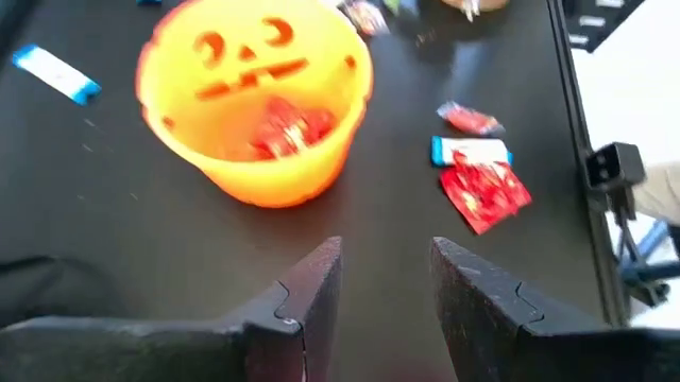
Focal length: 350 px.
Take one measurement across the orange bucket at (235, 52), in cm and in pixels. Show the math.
True size ≈ 16.4 cm
Opposite edges: (141, 103), (366, 103)
Size in pixels = 366 − 141 = 225 px
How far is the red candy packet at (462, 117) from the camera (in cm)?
42.4
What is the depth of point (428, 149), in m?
0.404
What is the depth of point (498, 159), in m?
0.388
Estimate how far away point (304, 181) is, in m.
0.291
